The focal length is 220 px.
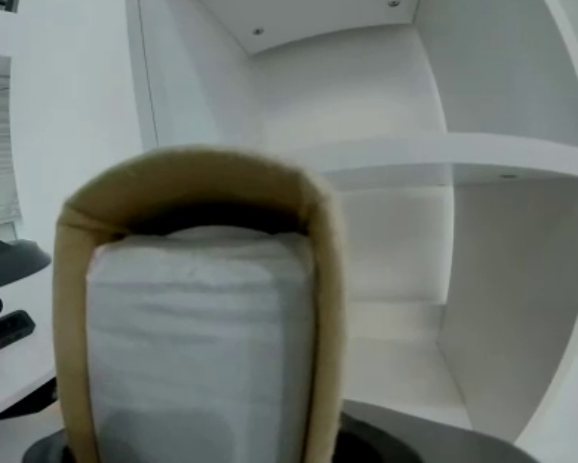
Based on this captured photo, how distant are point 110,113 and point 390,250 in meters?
0.691

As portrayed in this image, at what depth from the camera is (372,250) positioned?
1.142ft

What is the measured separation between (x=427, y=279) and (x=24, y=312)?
848mm

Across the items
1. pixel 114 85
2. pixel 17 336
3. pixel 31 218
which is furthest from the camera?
pixel 31 218

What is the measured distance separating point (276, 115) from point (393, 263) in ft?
0.925

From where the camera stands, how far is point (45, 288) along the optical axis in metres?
0.358

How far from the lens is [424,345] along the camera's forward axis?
1.041 ft

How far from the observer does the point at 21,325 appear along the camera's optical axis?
25.3 cm

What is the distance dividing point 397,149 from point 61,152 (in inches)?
36.86

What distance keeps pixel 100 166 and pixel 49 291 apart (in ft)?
1.274

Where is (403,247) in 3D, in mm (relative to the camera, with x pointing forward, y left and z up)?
(337, -171, -18)

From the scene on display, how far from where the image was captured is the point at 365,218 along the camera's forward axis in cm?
34.7

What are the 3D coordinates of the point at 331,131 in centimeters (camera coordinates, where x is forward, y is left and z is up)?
(33.9, -6.5, 14.6)

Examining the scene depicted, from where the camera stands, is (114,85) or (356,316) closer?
(356,316)

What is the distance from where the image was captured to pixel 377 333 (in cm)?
34.9

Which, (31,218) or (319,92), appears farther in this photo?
(31,218)

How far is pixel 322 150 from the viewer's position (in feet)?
0.395

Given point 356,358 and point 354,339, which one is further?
point 354,339

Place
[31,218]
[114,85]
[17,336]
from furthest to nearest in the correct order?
[31,218], [114,85], [17,336]

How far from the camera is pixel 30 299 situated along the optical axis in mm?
301

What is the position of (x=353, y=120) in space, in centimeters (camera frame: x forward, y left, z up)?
(33.1, -9.7, 15.8)

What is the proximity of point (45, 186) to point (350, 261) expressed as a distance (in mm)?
1094

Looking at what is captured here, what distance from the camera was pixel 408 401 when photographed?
212 millimetres
